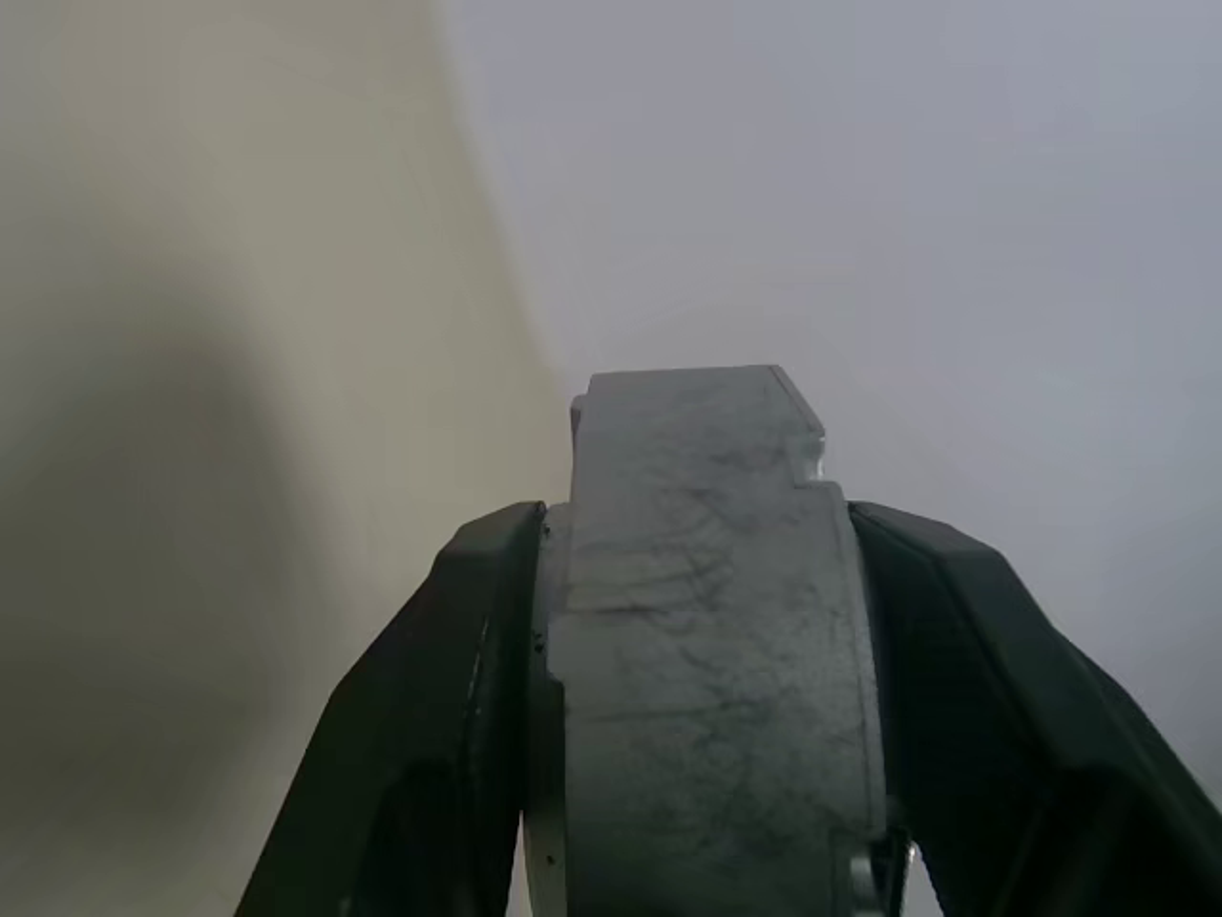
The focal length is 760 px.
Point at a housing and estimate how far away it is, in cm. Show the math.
Pixel: (707, 631)
Edges: (549, 659), (869, 633)
Size in pixels = sqrt((869 - 549)^2 + (659 - 633)^2) = 321 px
Physical size: about 2.9 cm
Distance = focal length * physical size / size in pixels = 760 * 2.9 / 321 = 6.9 cm
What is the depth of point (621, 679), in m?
0.066
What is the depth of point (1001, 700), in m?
0.062
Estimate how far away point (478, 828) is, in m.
0.064
